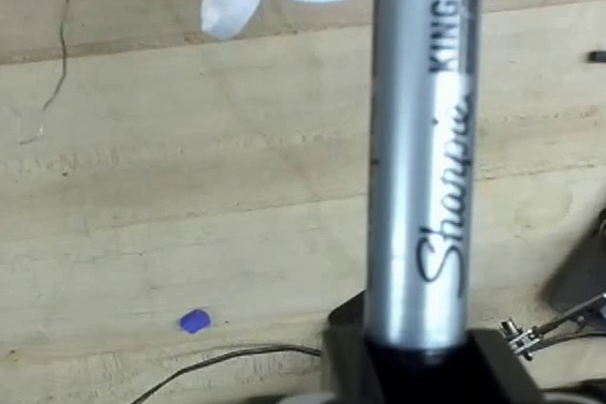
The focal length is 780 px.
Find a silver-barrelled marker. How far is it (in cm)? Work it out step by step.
Position in the image: (425, 138)
Edge pixels: (371, 130), (474, 134)
Size in the image = sqrt((474 - 371)**2 + (134 - 130)**2) = 103 px
Real size ~ 2.0 cm
Depth = focal length * real size / size in the image = 780 * 2.0 / 103 = 15.1 cm
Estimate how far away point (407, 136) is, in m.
0.151
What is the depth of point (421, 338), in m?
0.157
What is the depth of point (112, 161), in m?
0.361
